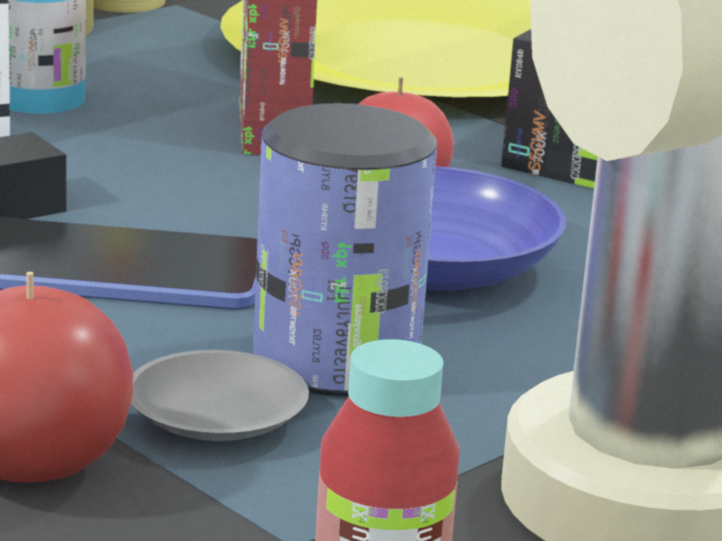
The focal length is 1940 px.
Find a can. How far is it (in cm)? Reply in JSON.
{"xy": [341, 237], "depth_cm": 79.8}
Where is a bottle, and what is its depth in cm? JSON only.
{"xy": [389, 451], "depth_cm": 62.0}
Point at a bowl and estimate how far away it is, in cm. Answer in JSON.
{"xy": [217, 394], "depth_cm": 81.8}
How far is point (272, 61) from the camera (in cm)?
108.1
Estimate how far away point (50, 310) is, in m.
0.727
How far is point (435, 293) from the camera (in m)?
0.938
